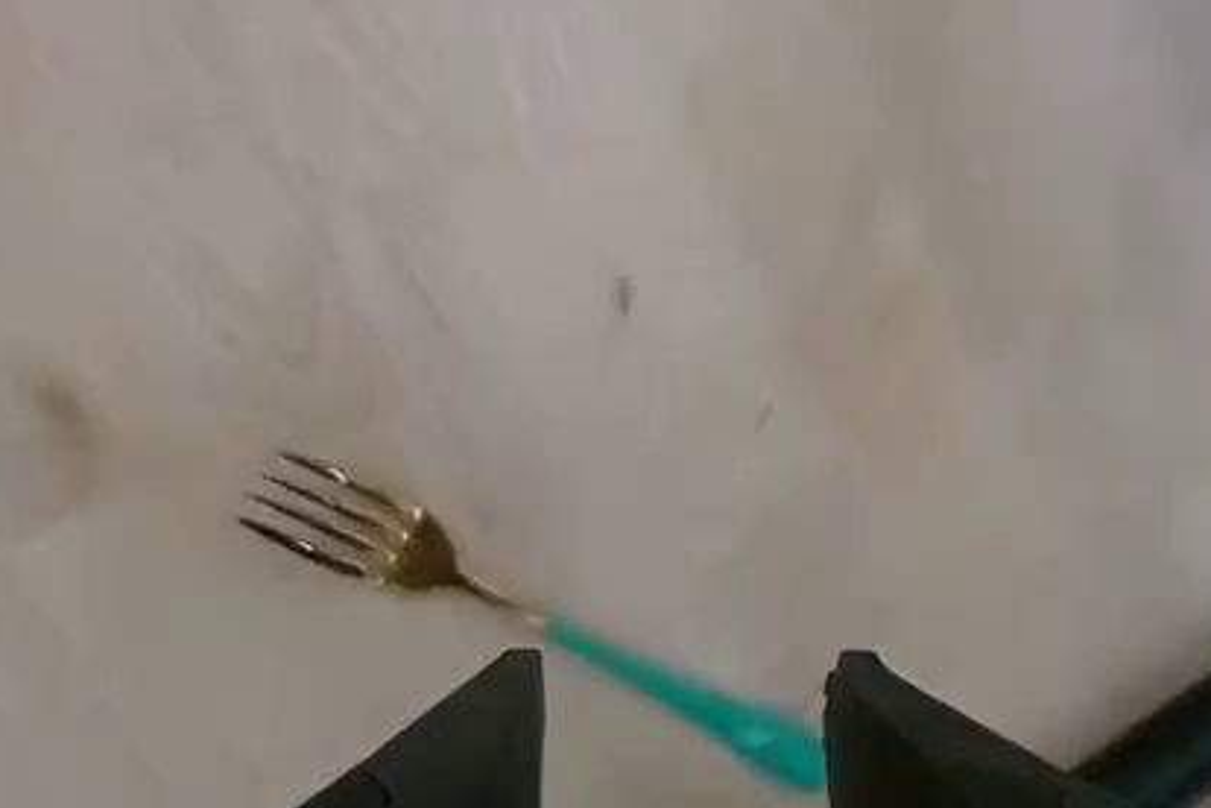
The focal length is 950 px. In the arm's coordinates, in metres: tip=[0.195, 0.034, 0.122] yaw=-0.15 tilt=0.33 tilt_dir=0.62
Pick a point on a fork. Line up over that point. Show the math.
Fork: pixel (504, 610)
Going straight down, the gripper lands at: (508, 530)
Gap right in the picture ~ -0.001 m
Gap up in the picture ~ -0.020 m
Picture right, in the arm's axes = (cos(yaw), sin(yaw)) = (cos(-0.15), sin(-0.15)) = (0.989, -0.149)
Picture up, in the arm's axes = (-sin(yaw), cos(yaw)) = (0.149, 0.989)
Move = gap right * picture right + gap up * picture up = -0.001 * (0.989, -0.149) + (-0.020) * (0.149, 0.989) = (-0.004, -0.020) m
New position = tip + move = (0.195, 0.034) + (-0.004, -0.020) = (0.191, 0.014) m
Distance to move = sqrt((-0.004)**2 + (-0.020)**2) = 0.02040 m
Already lined up (within 0.02 m)? 0.02040 >= 0.02, so no
